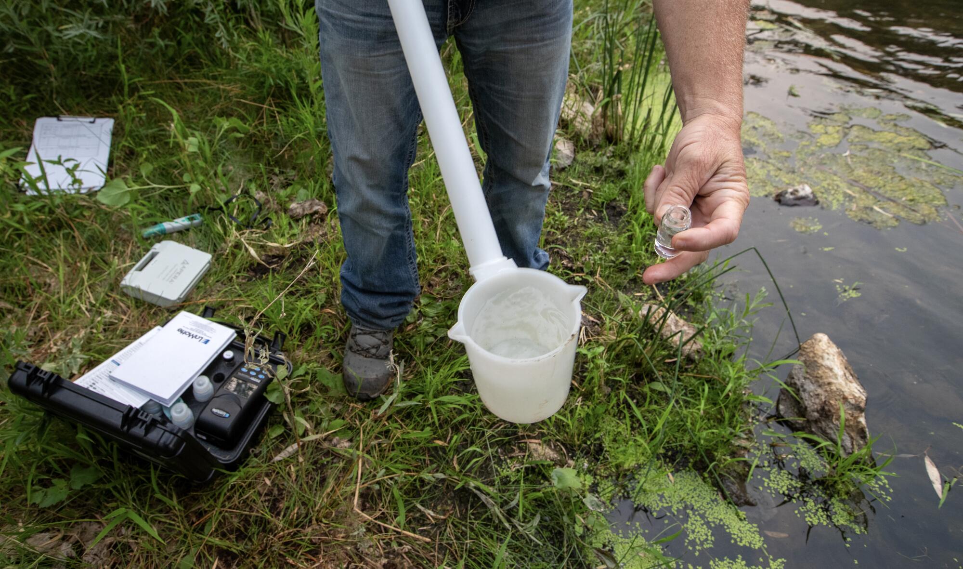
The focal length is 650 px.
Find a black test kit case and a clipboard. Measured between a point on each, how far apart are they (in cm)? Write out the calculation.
Black test kit case: at (156, 427), depth ~ 85.0 cm
Clipboard: at (67, 154), depth ~ 146.0 cm
Offset across the image ~ 69.4 cm
Depth offset = 146.0 - 85.0 = 61.0 cm
Straight-line distance = sqrt(offset across the image**2 + depth offset**2) = sqrt(69.4**2 + 61.0**2) = 92.4 cm
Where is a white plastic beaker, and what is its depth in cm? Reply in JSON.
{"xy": [532, 372], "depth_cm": 72.1}
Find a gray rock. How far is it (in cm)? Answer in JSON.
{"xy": [825, 394], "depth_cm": 107.2}
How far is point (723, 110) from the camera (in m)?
0.732
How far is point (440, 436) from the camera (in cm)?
103.4
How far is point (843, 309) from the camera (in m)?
1.263
